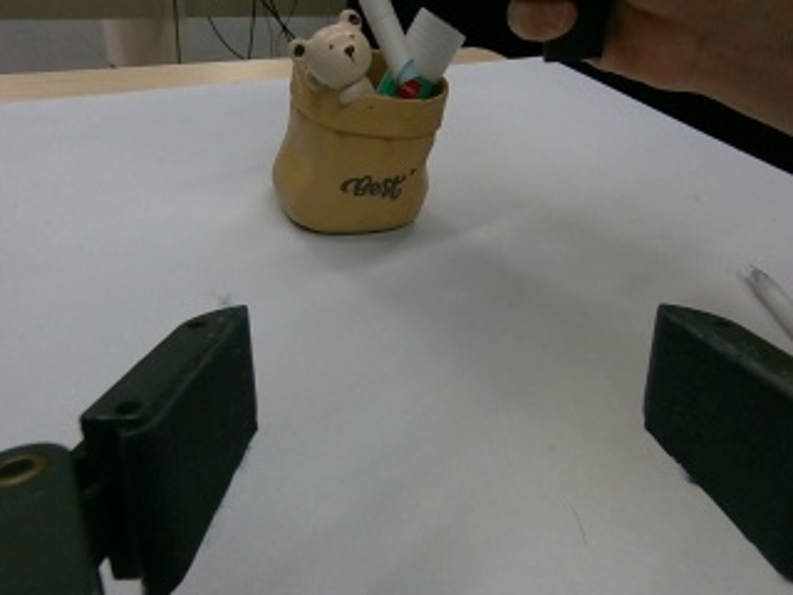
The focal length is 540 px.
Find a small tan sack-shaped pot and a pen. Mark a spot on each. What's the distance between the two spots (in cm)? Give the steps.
Small tan sack-shaped pot: at (355, 147), depth ≈ 25.1 cm
Pen: at (789, 316), depth ≈ 29.9 cm
Gap across the image ≈ 25.2 cm
Depth gap = 29.9 − 25.1 = 4.8 cm
Total distance = √(gap across the image² + depth gap²) = √(25.2² + 4.8²) = 25.7 cm
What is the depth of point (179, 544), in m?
0.068
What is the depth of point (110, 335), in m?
0.206
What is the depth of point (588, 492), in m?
0.194
